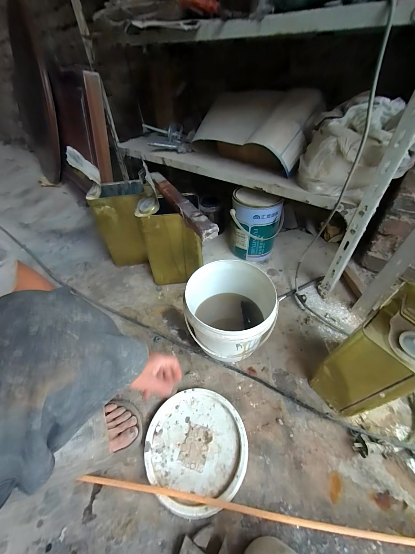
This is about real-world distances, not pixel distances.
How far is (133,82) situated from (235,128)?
68.8 cm

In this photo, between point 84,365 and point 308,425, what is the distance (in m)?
0.499

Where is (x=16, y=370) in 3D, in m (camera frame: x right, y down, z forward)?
(-0.129, 0.063, 0.152)

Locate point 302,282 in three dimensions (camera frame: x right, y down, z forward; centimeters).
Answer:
(30.6, 1.9, 73.1)

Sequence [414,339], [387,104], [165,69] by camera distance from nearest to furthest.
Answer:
1. [414,339]
2. [387,104]
3. [165,69]

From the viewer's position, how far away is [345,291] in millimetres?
709

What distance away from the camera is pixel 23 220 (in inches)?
41.34

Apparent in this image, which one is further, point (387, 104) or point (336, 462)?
point (387, 104)

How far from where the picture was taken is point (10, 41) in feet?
5.085

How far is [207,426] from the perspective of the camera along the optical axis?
478 mm

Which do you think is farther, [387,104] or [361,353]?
[387,104]

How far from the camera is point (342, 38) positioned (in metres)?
0.617

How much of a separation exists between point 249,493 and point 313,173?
68.6cm

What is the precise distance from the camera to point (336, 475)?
42.9 cm

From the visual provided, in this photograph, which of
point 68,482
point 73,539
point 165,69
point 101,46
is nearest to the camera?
point 73,539

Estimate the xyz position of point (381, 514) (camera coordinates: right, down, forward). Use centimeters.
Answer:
(30.3, 41.5, 39.4)

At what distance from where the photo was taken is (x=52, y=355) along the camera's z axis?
16.3cm

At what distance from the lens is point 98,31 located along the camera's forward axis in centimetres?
68.0

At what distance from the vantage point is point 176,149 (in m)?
0.845

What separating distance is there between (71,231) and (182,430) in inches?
36.27

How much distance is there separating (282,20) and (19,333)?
25.64 inches

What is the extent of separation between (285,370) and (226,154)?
2.213 ft

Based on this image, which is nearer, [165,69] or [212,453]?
[212,453]
